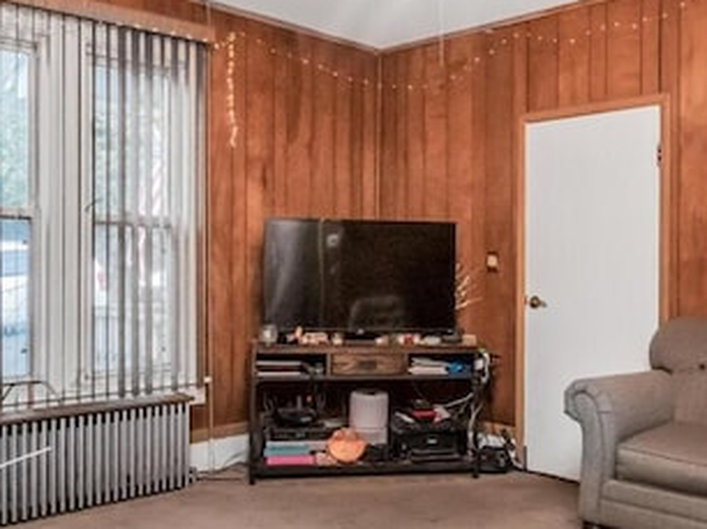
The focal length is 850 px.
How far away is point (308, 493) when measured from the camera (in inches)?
170

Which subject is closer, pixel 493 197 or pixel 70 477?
pixel 70 477

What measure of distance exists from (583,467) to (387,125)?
2966 millimetres

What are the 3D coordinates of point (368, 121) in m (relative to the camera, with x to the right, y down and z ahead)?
(0.10, -0.95, 5.69)

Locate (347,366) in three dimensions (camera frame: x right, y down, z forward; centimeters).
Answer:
(-3, 56, 467)

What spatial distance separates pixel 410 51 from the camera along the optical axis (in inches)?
221

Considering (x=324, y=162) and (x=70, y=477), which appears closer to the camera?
(x=70, y=477)

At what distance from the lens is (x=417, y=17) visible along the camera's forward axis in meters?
5.05

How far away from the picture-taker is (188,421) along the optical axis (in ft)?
15.0

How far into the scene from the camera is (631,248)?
175 inches

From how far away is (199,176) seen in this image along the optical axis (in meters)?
4.68

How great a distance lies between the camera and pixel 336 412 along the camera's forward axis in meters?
5.13

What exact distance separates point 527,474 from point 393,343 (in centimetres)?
107

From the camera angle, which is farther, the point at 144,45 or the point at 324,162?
the point at 324,162

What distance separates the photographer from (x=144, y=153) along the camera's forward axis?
4.44 meters

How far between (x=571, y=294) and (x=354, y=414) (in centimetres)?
140

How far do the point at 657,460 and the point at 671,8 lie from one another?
93.1 inches

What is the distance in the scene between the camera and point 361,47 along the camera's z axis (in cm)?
565

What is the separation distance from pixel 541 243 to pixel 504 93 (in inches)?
37.2

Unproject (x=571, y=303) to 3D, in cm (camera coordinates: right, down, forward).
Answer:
(122, 22, 469)

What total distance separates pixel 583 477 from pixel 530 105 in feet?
7.63
